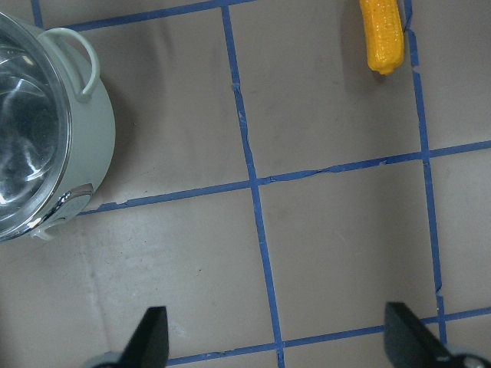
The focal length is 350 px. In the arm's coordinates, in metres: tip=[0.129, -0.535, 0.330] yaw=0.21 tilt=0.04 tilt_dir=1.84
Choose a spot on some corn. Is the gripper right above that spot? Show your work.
Corn: pixel (384, 34)
Going straight down, the gripper lands at: (257, 214)
Offset right in the picture ~ 0.153 m
Offset up in the picture ~ 0.221 m
Picture right, in the arm's axes = (cos(yaw), sin(yaw)) = (cos(0.21), sin(0.21)) = (0.978, 0.208)
Picture up, in the arm's axes = (-sin(yaw), cos(yaw)) = (-0.208, 0.978)
Move = offset right * picture right + offset up * picture up = 0.153 * (0.978, 0.208) + 0.221 * (-0.208, 0.978) = (0.104, 0.248) m
Target = tip + move = (0.129, -0.535) + (0.104, 0.248) = (0.233, -0.287) m
Distance to move = sqrt(0.104**2 + 0.248**2) = 0.269 m
Lined up (within 0.02 m)? 0.269 >= 0.02, so no
